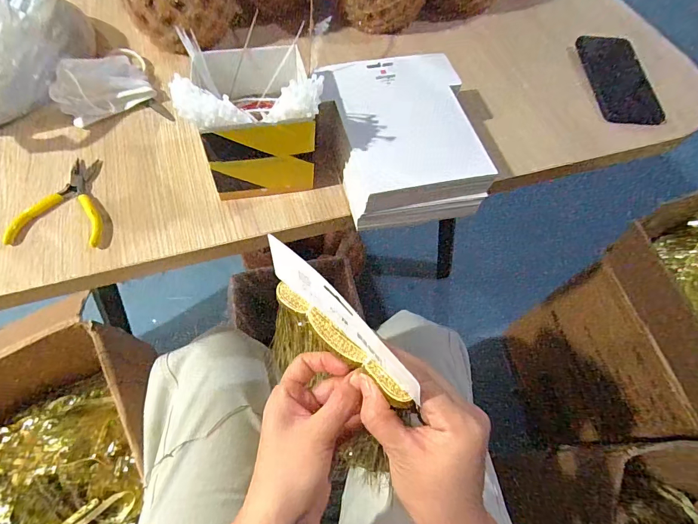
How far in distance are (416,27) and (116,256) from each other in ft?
1.74

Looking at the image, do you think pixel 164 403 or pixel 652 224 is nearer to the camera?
pixel 164 403

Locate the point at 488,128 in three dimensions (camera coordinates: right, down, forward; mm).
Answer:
(173, -167, 504)

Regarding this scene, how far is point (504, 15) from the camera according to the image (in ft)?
2.04

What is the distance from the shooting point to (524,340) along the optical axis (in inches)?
43.23

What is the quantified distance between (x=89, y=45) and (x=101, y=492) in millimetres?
728

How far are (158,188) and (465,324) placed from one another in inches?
41.17

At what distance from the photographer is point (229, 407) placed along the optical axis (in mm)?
478

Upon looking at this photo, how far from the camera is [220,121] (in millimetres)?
312

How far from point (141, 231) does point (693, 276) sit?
0.88m

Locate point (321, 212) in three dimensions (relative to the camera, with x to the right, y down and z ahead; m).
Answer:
(-0.031, -0.052, 0.414)

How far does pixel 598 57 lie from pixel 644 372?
1.796ft

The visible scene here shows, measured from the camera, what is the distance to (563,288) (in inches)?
36.87

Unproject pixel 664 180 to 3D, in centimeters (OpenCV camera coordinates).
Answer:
(174.3, -45.2, 229.0)

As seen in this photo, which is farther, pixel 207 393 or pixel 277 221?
pixel 207 393

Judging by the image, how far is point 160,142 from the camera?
0.44m

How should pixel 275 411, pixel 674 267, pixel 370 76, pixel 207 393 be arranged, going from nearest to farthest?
1. pixel 275 411
2. pixel 370 76
3. pixel 207 393
4. pixel 674 267

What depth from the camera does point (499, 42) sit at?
23.11 inches

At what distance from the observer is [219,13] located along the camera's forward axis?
0.49 meters

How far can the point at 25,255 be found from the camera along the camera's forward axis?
0.35 metres

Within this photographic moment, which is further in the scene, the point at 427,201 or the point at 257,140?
the point at 427,201

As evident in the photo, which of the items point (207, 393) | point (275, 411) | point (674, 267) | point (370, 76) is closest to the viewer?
point (275, 411)

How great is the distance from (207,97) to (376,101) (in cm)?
17.6
